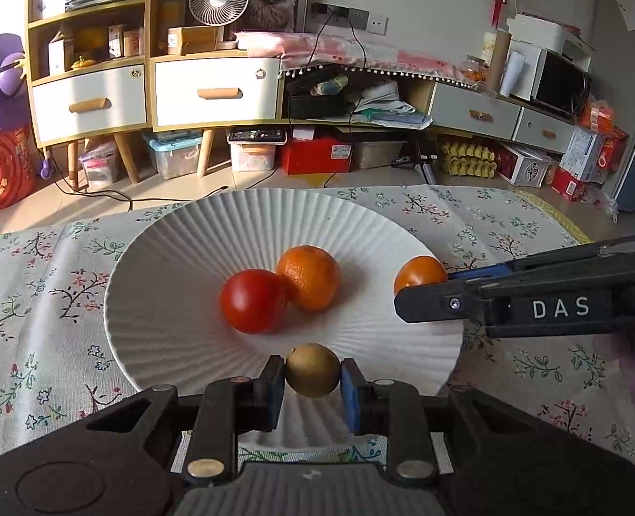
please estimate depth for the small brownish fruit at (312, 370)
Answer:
approx. 13.4 centimetres
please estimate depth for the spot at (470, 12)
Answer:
approx. 114.4 centimetres
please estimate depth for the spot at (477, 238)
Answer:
approx. 33.2 centimetres
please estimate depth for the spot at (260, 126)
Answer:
approx. 105.0 centimetres
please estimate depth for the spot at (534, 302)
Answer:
approx. 9.5 centimetres
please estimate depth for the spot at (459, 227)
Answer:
approx. 34.2 centimetres
